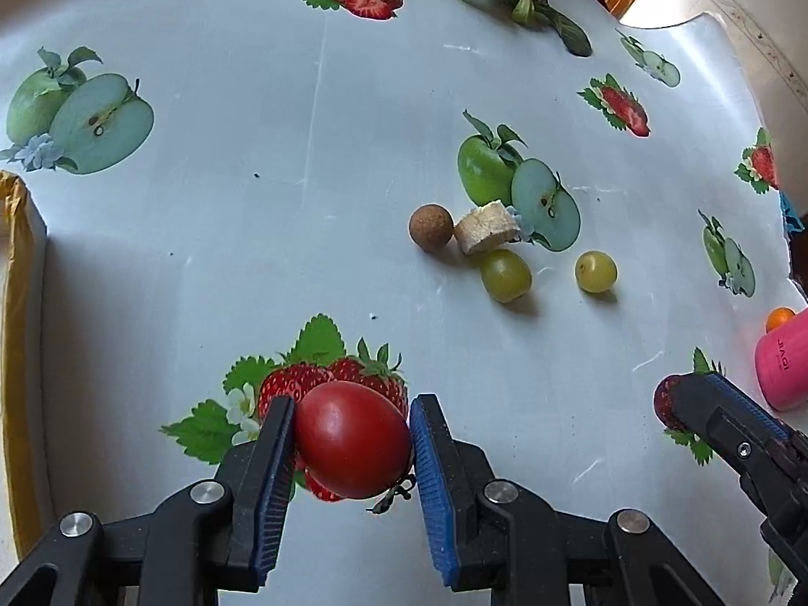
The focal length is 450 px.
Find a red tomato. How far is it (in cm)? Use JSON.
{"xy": [352, 437], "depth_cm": 10.4}
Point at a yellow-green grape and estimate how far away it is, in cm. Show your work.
Pixel: (505, 273)
Edge pixels: (491, 251), (518, 297)
Size in pixels = √((518 - 491)² + (297 - 251)²) = 53 px
Physical size ≈ 2.6 cm
Distance = focal length × physical size / size in pixels = 450 × 2.6 / 53 = 22.1 cm
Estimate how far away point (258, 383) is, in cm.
16.9
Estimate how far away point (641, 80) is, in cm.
36.6
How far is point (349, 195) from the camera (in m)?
0.21
